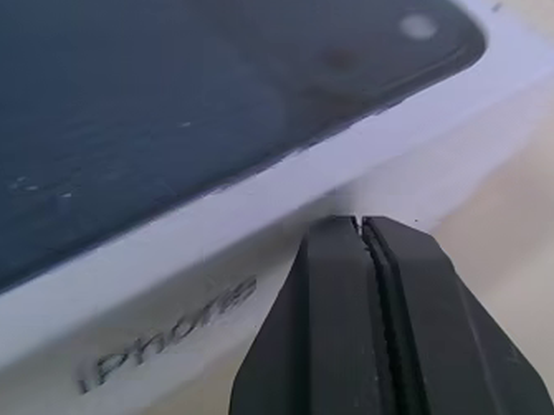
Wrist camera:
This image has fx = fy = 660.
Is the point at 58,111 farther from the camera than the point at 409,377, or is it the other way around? The point at 58,111
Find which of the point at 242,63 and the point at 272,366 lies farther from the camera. The point at 242,63
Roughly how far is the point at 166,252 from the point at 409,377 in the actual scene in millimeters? 35 millimeters
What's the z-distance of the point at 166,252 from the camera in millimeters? 83 millimeters
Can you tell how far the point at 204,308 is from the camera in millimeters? 98 millimeters
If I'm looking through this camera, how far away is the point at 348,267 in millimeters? 83 millimeters
